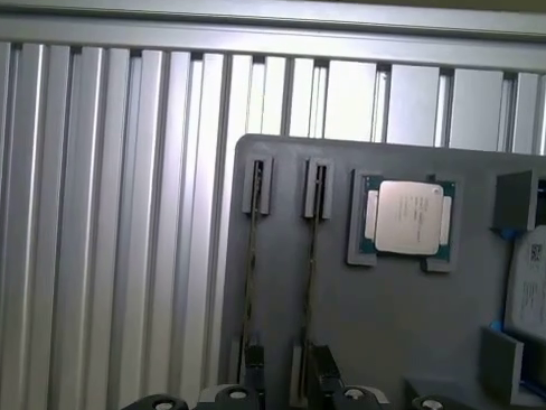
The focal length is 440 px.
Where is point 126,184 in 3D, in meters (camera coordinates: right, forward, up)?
(-0.095, 0.284, 0.013)

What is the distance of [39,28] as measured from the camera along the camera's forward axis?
287 millimetres

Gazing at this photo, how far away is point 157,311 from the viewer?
279 mm

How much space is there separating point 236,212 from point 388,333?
12.0 cm

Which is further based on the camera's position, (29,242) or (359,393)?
(29,242)

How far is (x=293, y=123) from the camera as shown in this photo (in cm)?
28.5

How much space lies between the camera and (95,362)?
0.907 feet

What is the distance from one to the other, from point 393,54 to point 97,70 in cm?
19.1

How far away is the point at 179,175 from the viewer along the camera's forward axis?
11.18 inches

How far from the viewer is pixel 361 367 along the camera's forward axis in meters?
0.270

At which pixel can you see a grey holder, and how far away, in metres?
[396,335], 0.271 metres

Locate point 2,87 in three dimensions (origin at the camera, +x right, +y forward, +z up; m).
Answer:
(-0.179, 0.284, 0.078)

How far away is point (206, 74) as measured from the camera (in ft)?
0.941

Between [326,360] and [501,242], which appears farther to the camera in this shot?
[501,242]

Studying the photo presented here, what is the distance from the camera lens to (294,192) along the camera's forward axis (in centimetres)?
27.4

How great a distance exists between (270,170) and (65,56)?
15.9 centimetres

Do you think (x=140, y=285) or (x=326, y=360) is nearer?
(x=326, y=360)

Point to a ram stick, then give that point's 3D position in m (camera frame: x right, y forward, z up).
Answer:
(313, 279), at (0.025, 0.271, -0.046)

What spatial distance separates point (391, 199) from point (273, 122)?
0.088 metres
